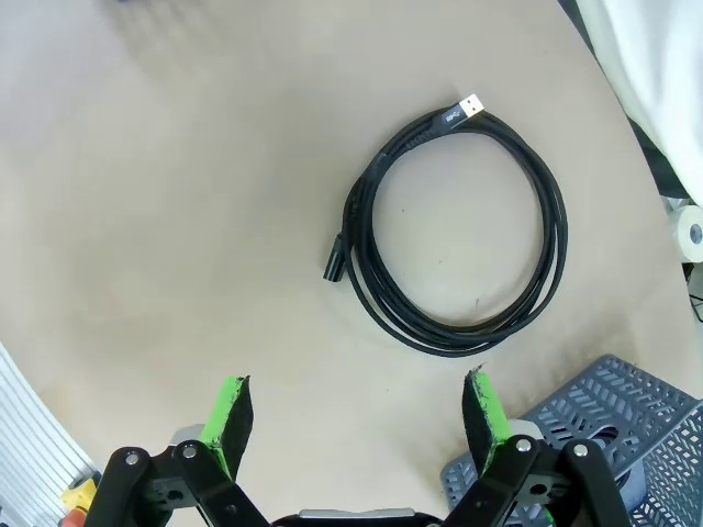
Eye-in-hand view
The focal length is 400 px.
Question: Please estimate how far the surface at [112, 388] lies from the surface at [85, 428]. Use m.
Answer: roughly 0.070 m

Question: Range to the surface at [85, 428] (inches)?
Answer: roughly 11.9 in

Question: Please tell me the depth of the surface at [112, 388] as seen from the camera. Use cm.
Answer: roughly 29.3 cm

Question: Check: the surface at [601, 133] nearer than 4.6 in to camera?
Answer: nope

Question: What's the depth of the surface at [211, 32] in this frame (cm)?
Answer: roughly 24.2 cm

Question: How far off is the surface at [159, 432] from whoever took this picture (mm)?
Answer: roughly 303 mm

